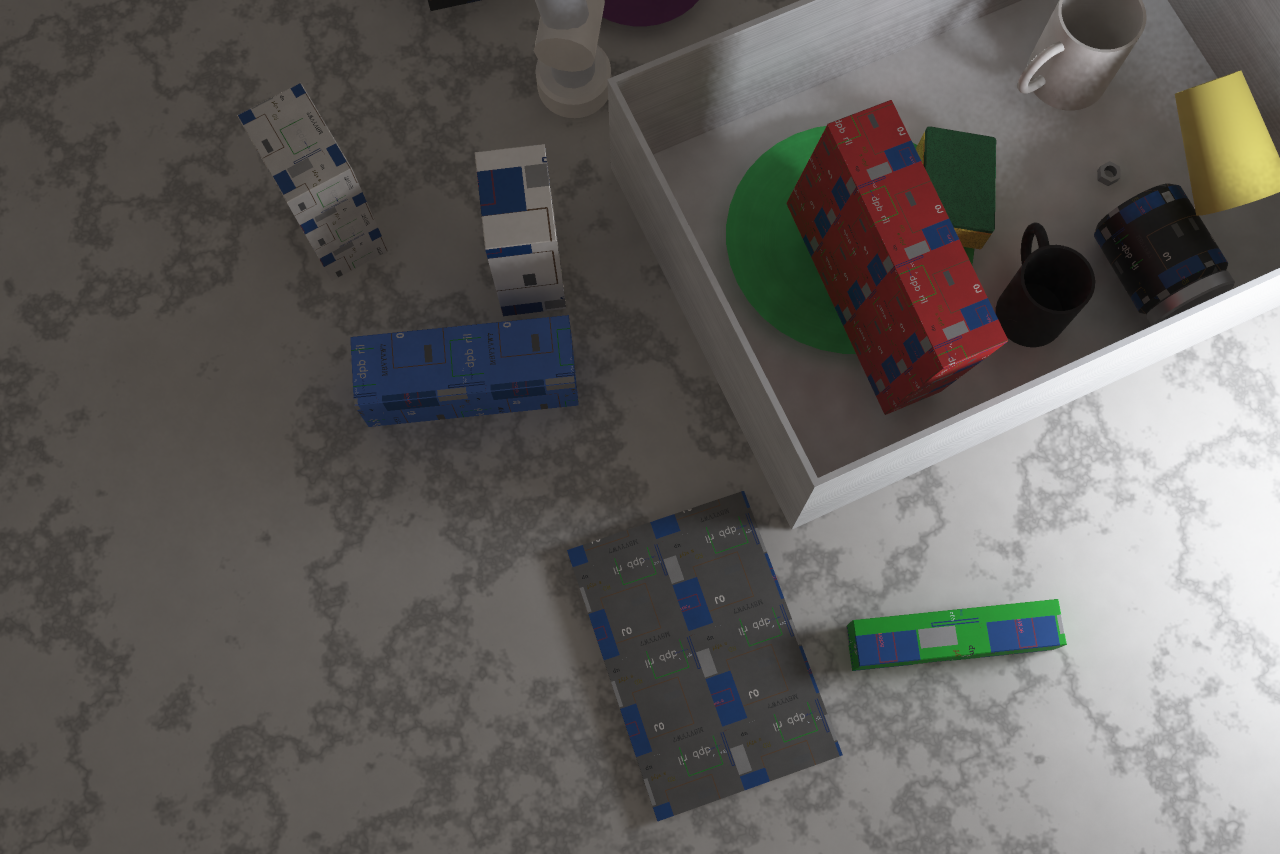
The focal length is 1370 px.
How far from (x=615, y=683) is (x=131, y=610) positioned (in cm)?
44.1

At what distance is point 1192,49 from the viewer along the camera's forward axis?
54.70 inches

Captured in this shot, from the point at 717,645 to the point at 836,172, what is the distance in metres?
0.423

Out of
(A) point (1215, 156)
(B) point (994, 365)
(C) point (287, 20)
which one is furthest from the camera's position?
(C) point (287, 20)

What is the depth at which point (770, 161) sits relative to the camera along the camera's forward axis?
1.338 m

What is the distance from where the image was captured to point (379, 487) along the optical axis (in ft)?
4.158

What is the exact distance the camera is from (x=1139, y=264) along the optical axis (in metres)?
1.253

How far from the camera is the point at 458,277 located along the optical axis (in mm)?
1324

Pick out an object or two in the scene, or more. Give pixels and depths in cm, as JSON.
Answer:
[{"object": "cup", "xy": [1226, 145], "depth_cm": 120.1}, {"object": "box", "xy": [464, 371], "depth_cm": 122.3}]

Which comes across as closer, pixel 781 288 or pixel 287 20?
pixel 781 288

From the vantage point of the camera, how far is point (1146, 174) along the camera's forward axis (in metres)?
1.352

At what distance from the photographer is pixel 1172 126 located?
53.78 inches

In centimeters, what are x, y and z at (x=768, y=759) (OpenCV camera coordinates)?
(11.1, 28.8, 119.1)

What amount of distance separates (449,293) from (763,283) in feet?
0.987

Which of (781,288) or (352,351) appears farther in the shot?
(781,288)

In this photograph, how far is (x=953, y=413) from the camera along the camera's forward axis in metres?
1.285

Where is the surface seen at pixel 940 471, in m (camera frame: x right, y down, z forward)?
(0.278, 0.041, 1.273)

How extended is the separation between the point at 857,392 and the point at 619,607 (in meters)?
0.302
